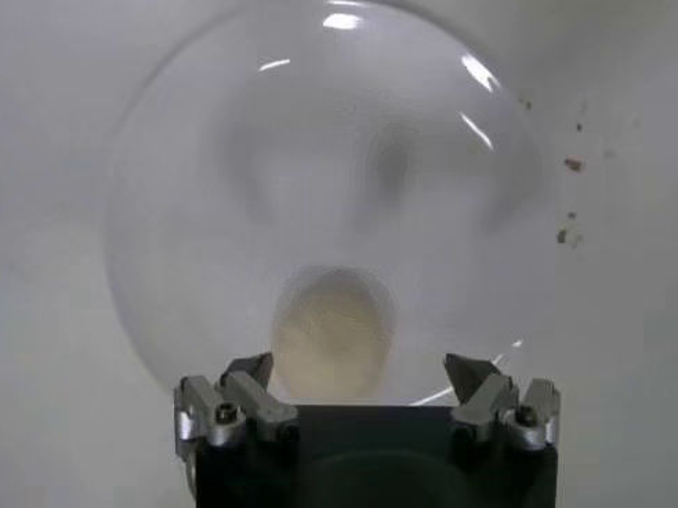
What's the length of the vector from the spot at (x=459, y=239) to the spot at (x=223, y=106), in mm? I get 197 millimetres.
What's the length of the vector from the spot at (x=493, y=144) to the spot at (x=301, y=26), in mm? I get 162 millimetres.
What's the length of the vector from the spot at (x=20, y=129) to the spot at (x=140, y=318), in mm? I get 159 millimetres.
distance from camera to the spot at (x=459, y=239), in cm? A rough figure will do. Roughly 34 centimetres from the viewpoint.
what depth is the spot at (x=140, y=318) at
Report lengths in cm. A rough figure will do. About 33 centimetres.
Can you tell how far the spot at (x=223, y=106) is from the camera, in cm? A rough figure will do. The spot at (x=223, y=106) sits about 32 centimetres away.
